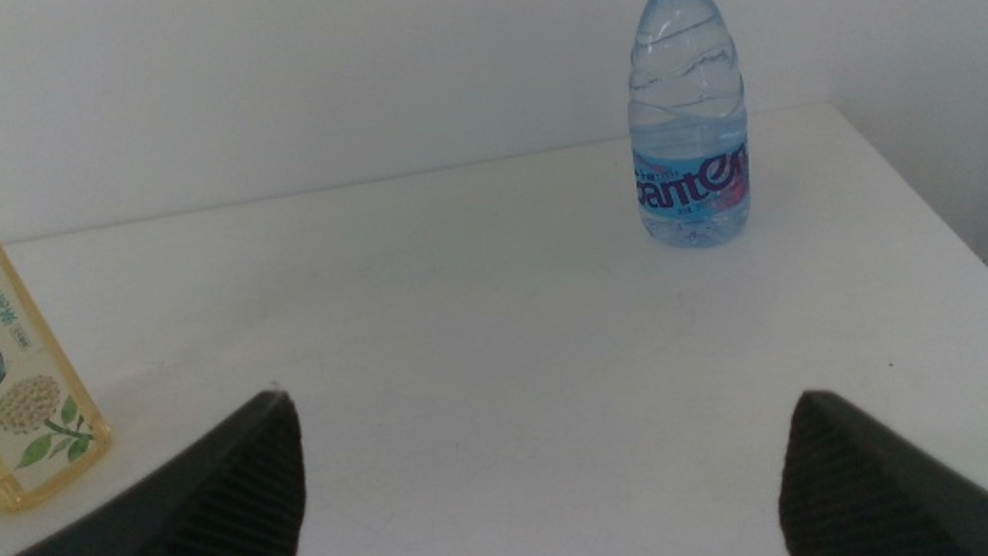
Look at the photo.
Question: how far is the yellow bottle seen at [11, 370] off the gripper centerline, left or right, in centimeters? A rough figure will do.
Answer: 23 cm left

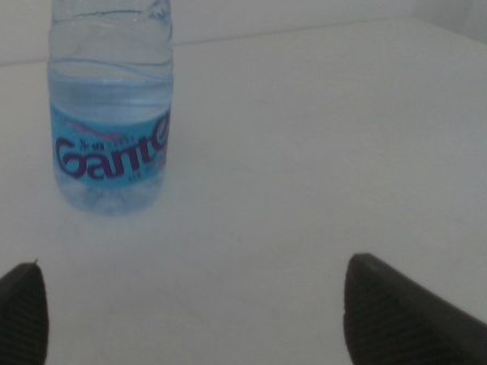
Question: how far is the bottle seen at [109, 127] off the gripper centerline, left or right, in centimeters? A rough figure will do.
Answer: 4 cm left

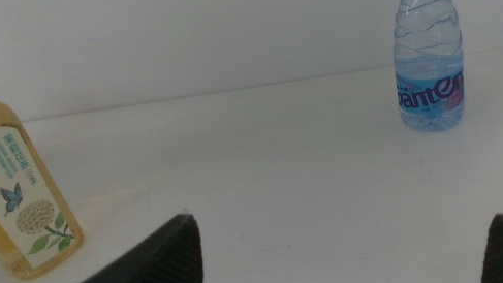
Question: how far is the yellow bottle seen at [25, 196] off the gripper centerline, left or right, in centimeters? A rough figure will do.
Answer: 23 cm left

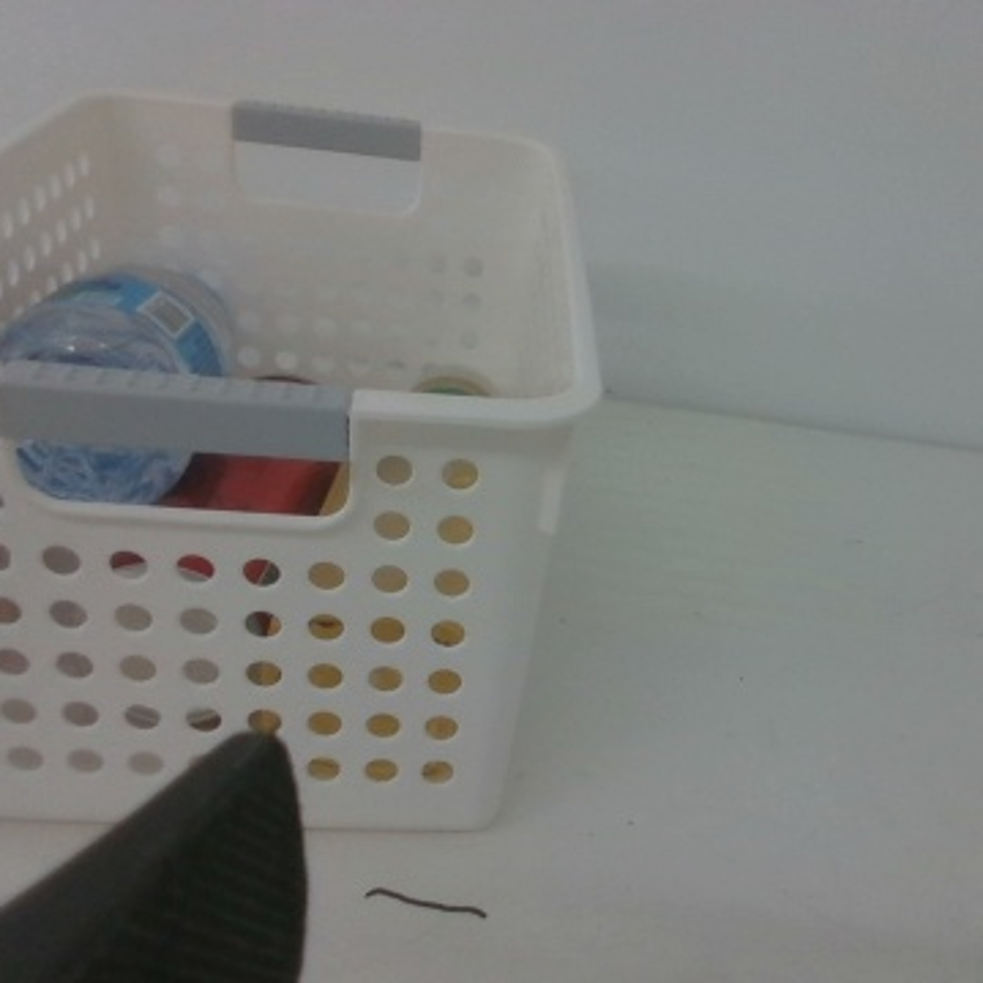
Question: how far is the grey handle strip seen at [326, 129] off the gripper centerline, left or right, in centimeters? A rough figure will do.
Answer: 13 cm left

